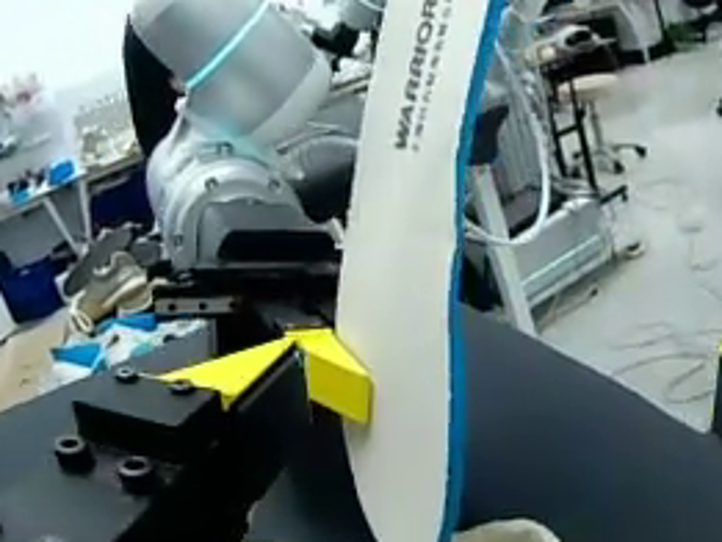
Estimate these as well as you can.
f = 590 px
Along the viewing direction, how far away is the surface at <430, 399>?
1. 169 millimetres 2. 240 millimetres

1. 169 millimetres

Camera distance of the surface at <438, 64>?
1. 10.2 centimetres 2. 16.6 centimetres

2. 16.6 centimetres

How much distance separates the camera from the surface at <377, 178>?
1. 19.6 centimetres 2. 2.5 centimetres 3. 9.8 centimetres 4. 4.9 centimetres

1. 19.6 centimetres

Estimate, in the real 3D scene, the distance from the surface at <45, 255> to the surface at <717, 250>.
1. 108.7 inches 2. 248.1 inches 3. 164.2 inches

3. 164.2 inches

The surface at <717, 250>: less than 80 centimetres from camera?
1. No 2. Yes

1. No

